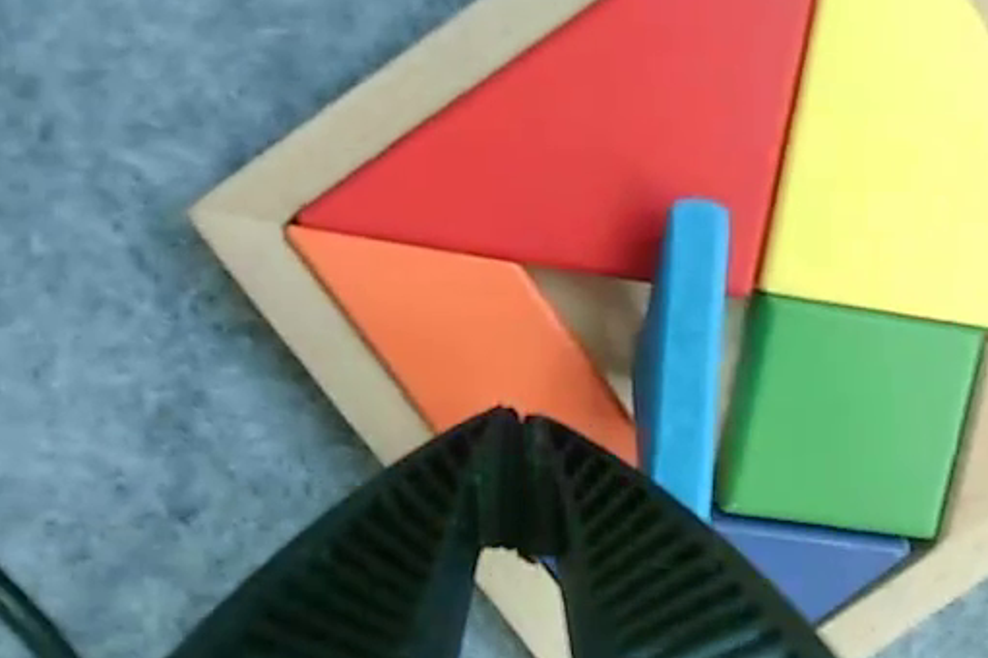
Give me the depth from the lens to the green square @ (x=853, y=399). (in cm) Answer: About 13.5 centimetres
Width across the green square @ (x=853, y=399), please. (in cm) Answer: About 3.6 centimetres
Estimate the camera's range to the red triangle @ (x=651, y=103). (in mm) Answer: About 127 millimetres
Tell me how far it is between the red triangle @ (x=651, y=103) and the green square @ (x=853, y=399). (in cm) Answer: About 5.5 centimetres
